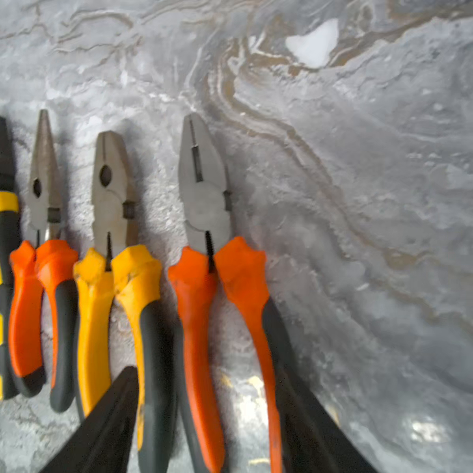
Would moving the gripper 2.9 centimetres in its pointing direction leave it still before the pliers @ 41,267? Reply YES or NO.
YES
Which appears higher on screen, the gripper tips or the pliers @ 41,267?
In the photo, the pliers @ 41,267 appears higher than the gripper tips.
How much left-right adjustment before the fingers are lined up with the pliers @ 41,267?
For the pliers @ 41,267: 9.5 centimetres left.
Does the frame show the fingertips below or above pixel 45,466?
The fingertips appear above pixel 45,466 in the frame.
